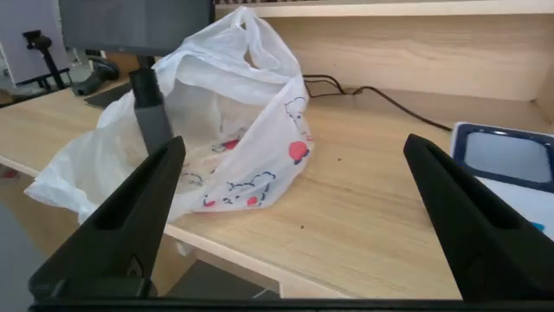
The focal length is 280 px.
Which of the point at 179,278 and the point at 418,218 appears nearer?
the point at 418,218

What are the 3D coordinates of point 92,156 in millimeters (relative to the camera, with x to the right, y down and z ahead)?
(-202, 0, 309)

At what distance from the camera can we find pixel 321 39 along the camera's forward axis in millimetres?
628

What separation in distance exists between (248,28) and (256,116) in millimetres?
135

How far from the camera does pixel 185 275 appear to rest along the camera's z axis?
1.302m

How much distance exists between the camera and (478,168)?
0.268m

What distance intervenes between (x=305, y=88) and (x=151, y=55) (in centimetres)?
34.3

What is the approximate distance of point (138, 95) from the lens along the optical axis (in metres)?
0.338

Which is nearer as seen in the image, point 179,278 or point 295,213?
point 295,213

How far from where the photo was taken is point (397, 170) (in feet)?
1.203

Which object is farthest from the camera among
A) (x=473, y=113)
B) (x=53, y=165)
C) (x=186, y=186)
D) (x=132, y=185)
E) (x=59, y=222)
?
(x=59, y=222)

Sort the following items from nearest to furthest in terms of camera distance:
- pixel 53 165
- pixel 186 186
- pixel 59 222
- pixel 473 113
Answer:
1. pixel 53 165
2. pixel 186 186
3. pixel 473 113
4. pixel 59 222

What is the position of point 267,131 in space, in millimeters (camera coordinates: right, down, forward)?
(-12, -32, 359)

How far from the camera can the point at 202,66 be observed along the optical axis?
422 mm

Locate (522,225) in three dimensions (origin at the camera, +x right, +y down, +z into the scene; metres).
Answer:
(0.065, 0.018, 0.074)

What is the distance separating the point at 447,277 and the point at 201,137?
375 millimetres

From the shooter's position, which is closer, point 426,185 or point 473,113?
point 426,185

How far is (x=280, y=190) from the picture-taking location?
32.8 cm

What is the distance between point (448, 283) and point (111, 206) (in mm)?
264

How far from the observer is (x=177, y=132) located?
467mm

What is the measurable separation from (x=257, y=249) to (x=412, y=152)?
0.202 meters

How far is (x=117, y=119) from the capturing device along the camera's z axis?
0.382m

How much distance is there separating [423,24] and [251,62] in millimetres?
356
